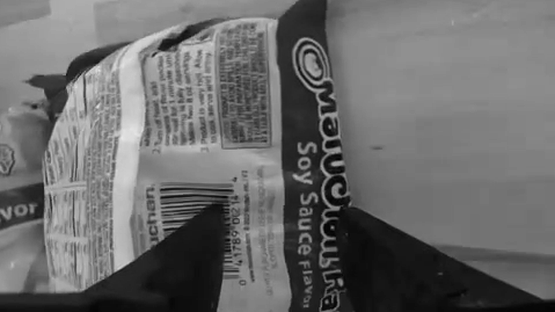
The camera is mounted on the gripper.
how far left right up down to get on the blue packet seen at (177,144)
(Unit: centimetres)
left: 2.9 centimeters, up: 2.5 centimeters
